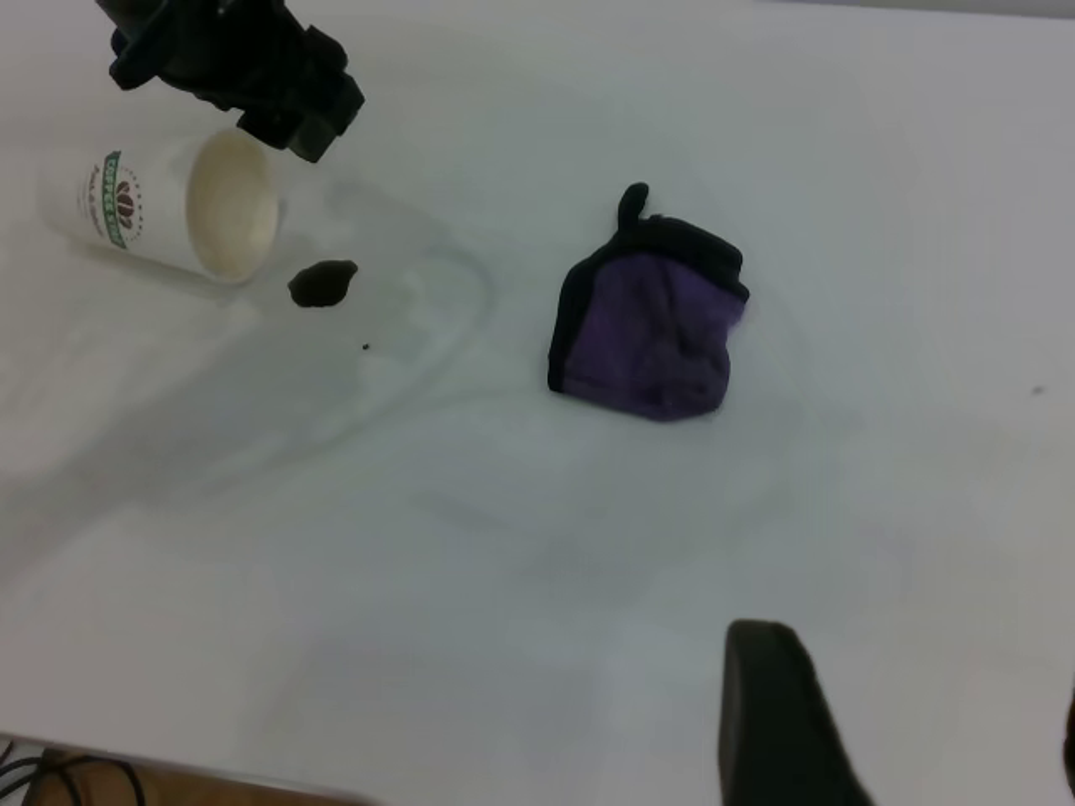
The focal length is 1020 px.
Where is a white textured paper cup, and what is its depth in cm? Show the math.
Position in the image: (192, 205)
Edge pixels: (59, 230), (277, 200)
Size in pixels = √((277 - 59)² + (230 - 200)²) = 220 px
Physical size ≈ 12.8 cm
Distance from the camera = focal length · physical size / size in pixels = 1020 · 12.8 / 220 = 59.3 cm
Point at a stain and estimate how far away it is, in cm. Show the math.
Position in the image: (319, 286)
Edge pixels: (289, 283), (350, 283)
Size in pixels = 350 - 289 = 61 px
Physical size ≈ 3.7 cm
Distance from the camera = focal length · physical size / size in pixels = 1020 · 3.7 / 61 = 61.9 cm
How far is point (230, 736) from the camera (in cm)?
47.2
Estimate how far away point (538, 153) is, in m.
0.67
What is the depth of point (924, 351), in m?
0.56
